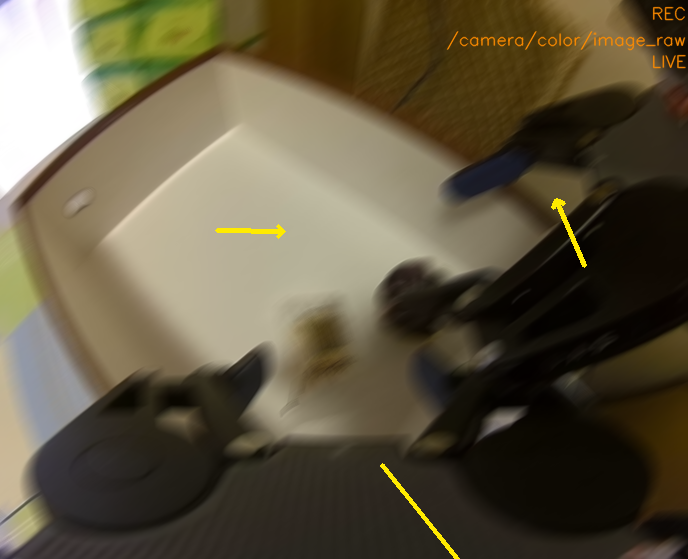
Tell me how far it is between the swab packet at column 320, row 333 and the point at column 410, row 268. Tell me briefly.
Just about 0.081 m.
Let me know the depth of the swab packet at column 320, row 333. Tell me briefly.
Roughly 0.222 m from the viewpoint.
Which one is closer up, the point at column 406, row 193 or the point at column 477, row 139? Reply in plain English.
The point at column 406, row 193, by the look of it.
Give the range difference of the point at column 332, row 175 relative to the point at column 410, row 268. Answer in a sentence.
The gap is 0.064 m.
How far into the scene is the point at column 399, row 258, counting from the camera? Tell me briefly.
Looks like 0.285 m.
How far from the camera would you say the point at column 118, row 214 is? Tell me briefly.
Looks like 0.270 m.
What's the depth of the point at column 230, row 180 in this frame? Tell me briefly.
0.310 m from the camera.
